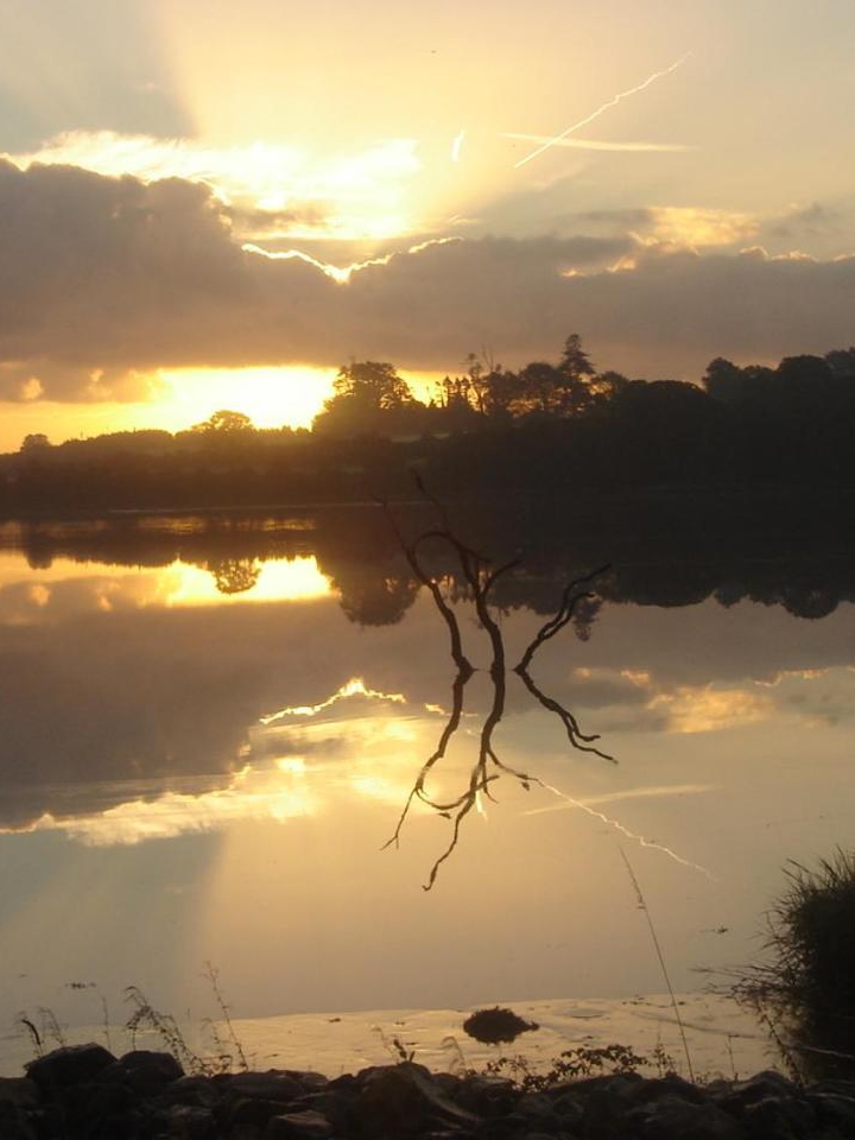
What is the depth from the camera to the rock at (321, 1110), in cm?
607.4
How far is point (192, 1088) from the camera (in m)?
6.40
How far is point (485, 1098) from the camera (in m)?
6.27
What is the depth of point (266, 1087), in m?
6.30
